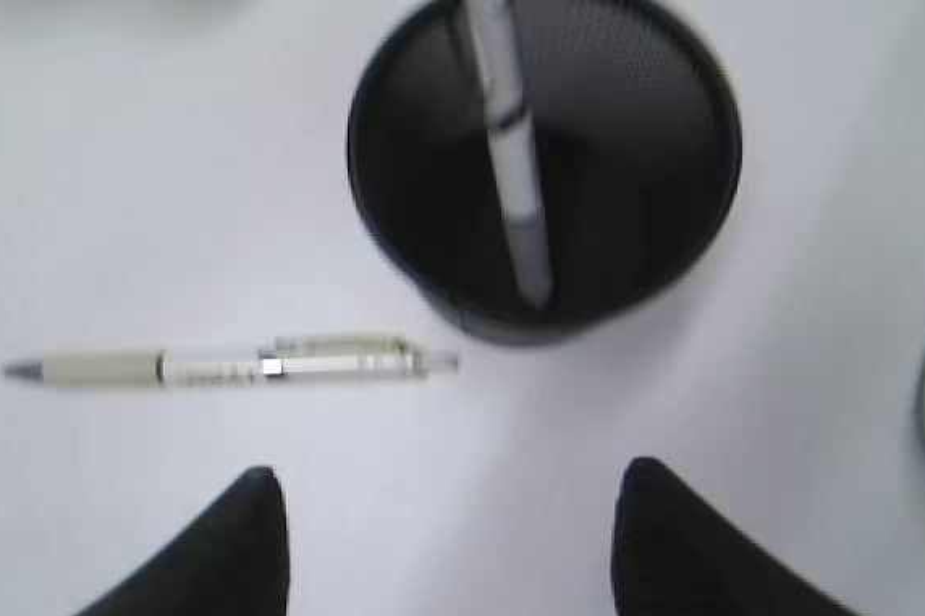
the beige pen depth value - 26 cm
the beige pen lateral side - left
